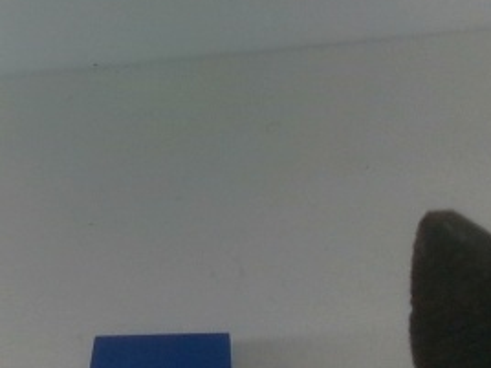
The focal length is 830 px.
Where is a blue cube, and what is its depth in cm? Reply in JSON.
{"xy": [145, 367], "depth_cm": 29.2}
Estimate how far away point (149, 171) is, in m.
0.51
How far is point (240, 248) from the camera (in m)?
0.43
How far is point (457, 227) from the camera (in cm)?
10.9
